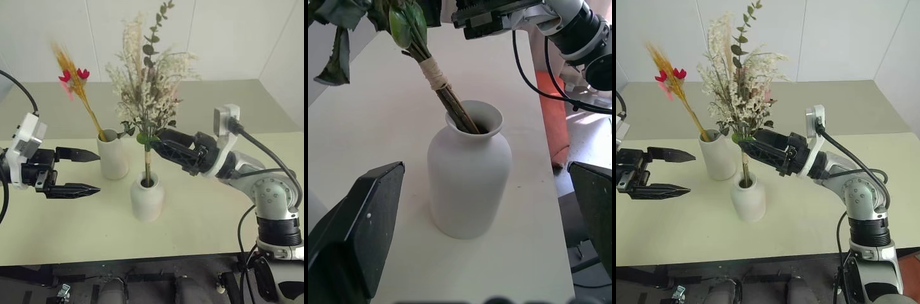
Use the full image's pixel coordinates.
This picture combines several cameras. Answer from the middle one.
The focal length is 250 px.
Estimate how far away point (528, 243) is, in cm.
26.6
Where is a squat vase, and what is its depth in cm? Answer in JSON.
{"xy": [468, 180], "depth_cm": 20.2}
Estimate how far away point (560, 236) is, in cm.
27.4
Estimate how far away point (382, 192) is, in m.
0.08
